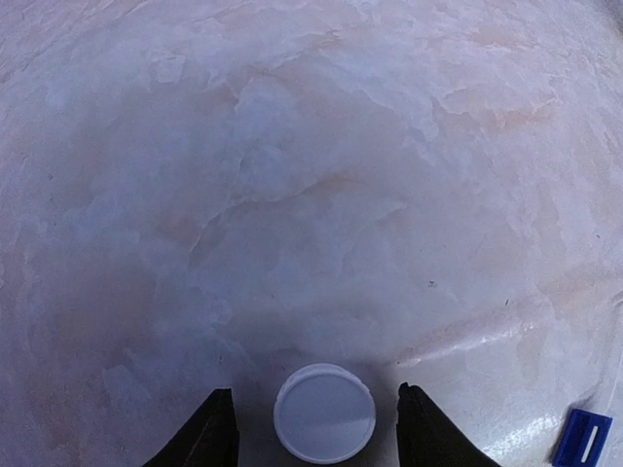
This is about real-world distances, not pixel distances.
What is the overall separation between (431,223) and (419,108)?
50 millimetres

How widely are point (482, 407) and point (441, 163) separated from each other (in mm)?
91

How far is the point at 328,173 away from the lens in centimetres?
12.0

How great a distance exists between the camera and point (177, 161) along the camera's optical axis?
12.0 centimetres

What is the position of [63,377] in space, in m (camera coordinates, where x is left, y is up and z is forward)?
(0.092, -0.053, 0.096)

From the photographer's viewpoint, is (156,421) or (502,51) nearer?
(156,421)

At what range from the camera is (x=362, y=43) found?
0.459 feet

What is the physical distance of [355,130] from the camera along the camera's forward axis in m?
0.126

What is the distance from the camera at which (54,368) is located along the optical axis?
0.096 metres

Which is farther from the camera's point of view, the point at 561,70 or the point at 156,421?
the point at 561,70

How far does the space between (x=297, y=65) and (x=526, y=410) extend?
0.165 meters

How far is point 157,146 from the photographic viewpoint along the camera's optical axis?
12.2 cm

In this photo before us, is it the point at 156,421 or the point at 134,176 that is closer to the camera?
the point at 156,421

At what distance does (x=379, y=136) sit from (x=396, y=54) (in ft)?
0.157

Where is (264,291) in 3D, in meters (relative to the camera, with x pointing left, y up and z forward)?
(0.015, -0.018, 0.108)

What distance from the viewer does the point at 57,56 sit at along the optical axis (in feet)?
0.451

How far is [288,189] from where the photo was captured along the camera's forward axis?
0.118m
